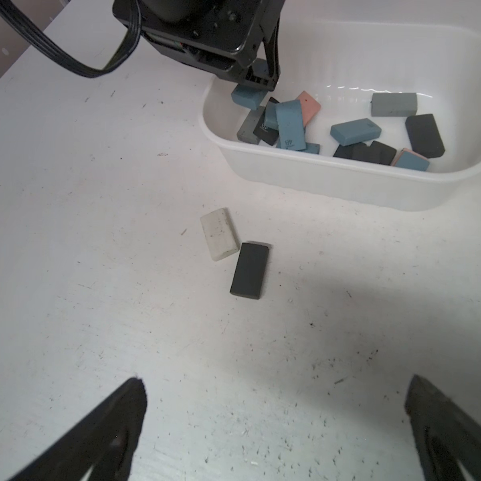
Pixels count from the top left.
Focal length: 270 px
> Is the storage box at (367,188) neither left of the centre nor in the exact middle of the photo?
yes
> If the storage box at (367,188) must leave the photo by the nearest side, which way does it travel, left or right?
right
